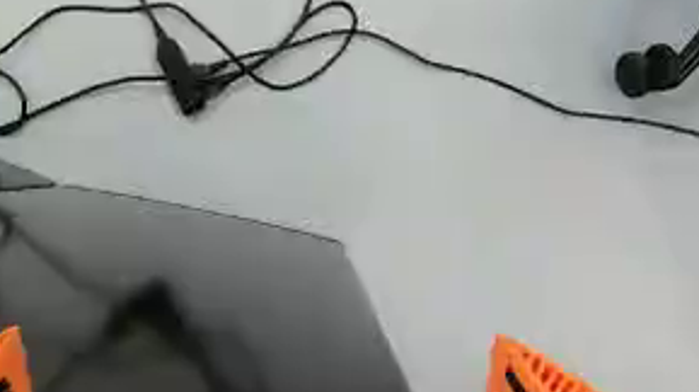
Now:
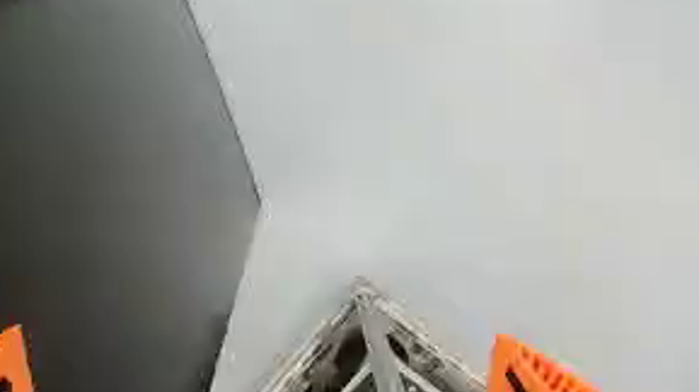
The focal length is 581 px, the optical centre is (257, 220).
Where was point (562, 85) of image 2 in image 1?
[473, 256]
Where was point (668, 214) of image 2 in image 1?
[612, 351]
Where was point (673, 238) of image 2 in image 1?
[624, 373]
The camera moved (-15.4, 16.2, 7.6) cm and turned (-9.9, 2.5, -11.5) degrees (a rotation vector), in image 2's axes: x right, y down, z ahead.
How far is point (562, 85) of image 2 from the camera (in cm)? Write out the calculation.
Match in image 1: (473, 256)
Lens distortion: small
Without the rotation = (473, 256) rotated by (9.9, -2.5, 11.5) degrees = (443, 195)
Parallax in x = 443 − 562 = -119 px
Pixels from centre = 443 − 257 = 186 px
Depth = (focal length × move right − pixels from centre × move ahead) ÷ parallax = (581 × (-15.4) − 186 × 7.6) ÷ (-119) = (-8947.4 − 1413.6) ÷ (-119) = -10361 ÷ (-119) = 87.1 cm
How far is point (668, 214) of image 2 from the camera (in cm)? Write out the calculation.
Match in image 1: (612, 351)
Lens distortion: small
Without the rotation = (612, 351) rotated by (9.9, -2.5, 11.5) degrees = (546, 309)
Parallax in x = 546 − 668 = -122 px
Pixels from centre = 546 − 257 = 289 px
Depth = (focal length × move right − pixels from centre × move ahead) ÷ parallax = (581 × (-15.4) − 289 × 7.6) ÷ (-122) = (-8947.4 − 2196.4) ÷ (-122) = -11143.8 ÷ (-122) = 91.3 cm
